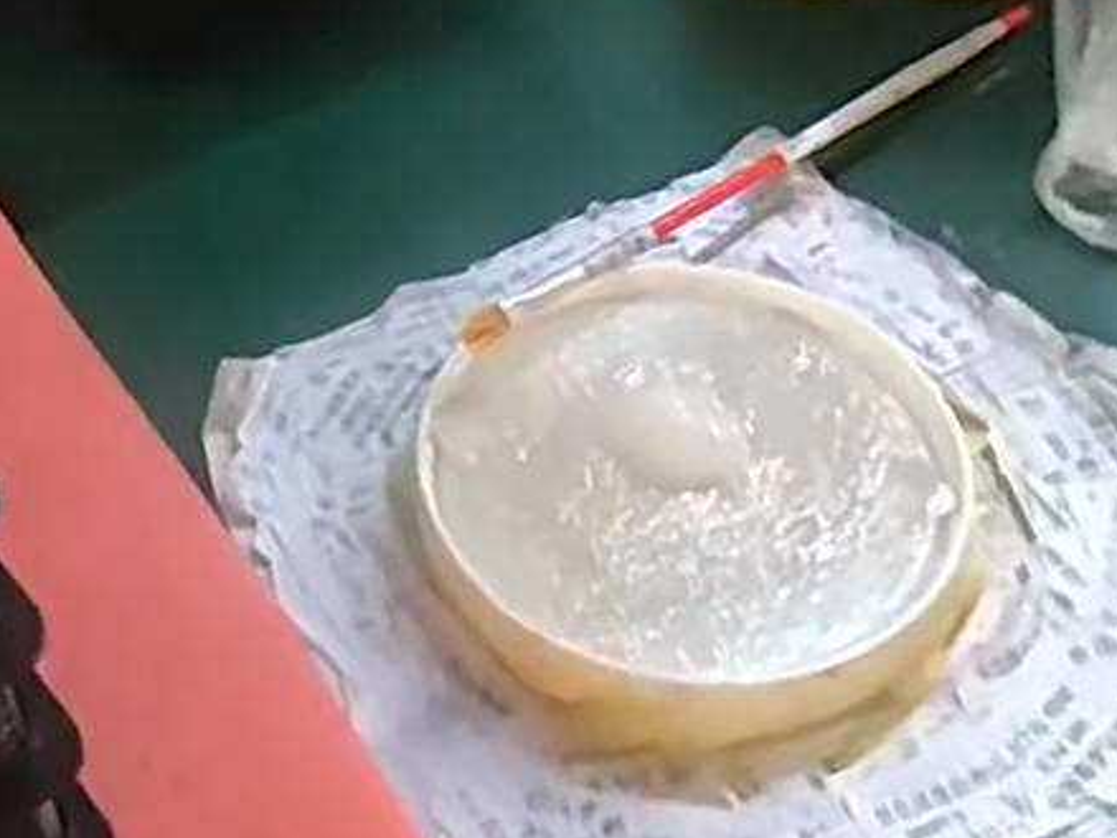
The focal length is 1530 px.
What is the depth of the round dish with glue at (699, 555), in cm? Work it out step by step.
Opposite edges: (414, 530), (988, 534)
Real size ≈ 12.8 cm
Size in pixels = √((988 - 414)² + (534 - 530)²) = 574 px
Distance = focal length × real size / size in pixels = 1530 × 12.8 / 574 = 34.1 cm
